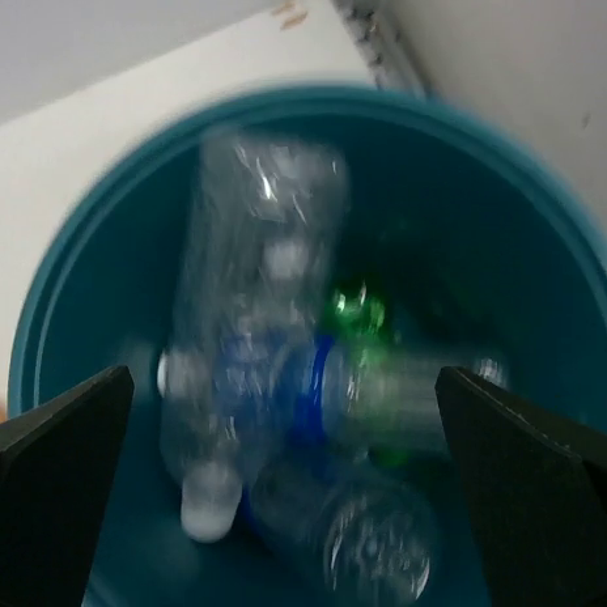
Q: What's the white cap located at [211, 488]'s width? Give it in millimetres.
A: 27mm.
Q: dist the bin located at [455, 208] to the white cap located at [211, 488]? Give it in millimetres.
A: 184mm.
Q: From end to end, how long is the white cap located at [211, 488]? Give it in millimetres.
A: 40mm.
